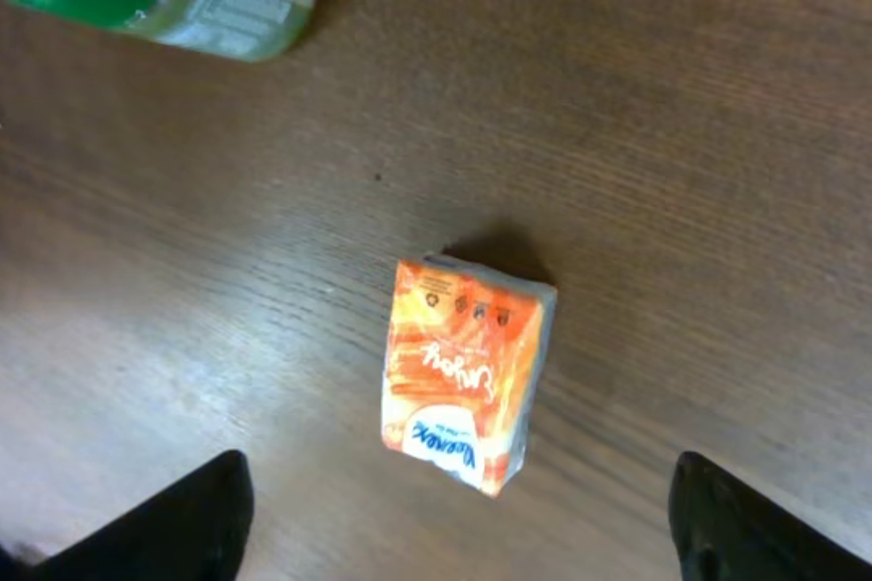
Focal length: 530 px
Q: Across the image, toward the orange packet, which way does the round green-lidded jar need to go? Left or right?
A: right
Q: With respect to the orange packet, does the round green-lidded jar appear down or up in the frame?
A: up
